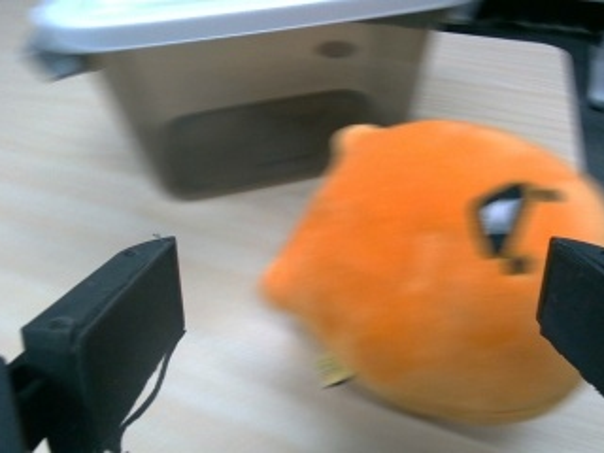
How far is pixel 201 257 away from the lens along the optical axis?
273mm

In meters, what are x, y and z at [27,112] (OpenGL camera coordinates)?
(-0.266, 0.111, -0.409)

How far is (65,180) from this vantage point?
335 millimetres

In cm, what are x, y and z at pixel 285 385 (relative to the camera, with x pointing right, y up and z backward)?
(-0.8, -8.2, -21.0)

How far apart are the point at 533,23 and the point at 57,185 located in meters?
2.372

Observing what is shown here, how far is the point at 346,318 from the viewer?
15.4cm

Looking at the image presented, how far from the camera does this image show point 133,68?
234 mm

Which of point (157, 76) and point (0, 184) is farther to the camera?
point (0, 184)

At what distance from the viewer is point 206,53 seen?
238 mm

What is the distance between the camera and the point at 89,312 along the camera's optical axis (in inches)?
2.51

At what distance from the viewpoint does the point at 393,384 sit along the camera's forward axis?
0.150 m

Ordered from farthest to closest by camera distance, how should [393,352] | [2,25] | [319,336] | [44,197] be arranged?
1. [2,25]
2. [44,197]
3. [319,336]
4. [393,352]

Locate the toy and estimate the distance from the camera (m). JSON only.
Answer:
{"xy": [453, 274], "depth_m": 0.132}

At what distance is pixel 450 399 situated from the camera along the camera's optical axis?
0.468 feet

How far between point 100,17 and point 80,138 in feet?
0.646

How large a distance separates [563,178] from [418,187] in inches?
2.04

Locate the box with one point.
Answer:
(255, 104)

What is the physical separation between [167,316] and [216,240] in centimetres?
19.7

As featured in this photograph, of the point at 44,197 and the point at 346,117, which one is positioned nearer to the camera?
the point at 346,117
